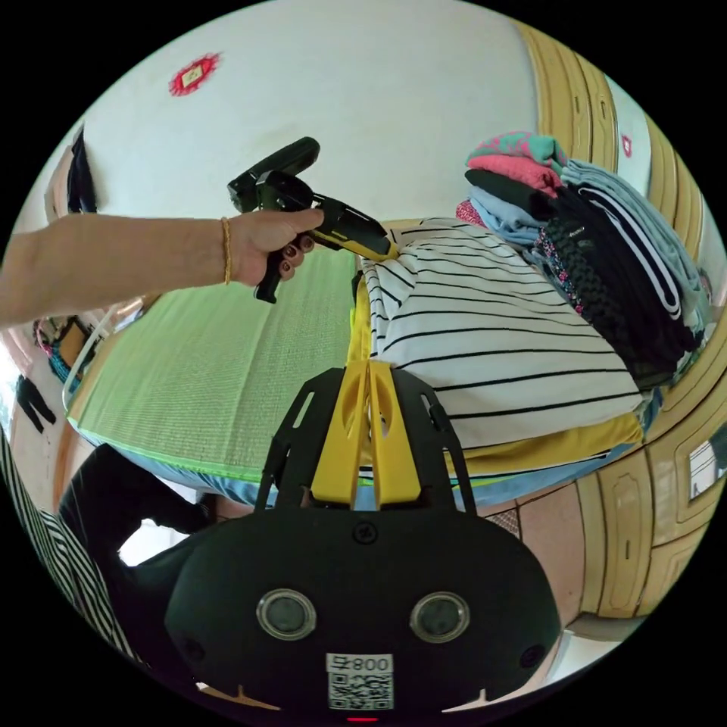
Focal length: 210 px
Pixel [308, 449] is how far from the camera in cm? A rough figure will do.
7 cm
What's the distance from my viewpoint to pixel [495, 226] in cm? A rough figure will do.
81 cm
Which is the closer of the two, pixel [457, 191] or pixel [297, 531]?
pixel [297, 531]
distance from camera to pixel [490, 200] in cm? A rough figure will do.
75 cm
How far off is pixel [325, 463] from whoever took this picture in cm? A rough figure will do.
7 cm
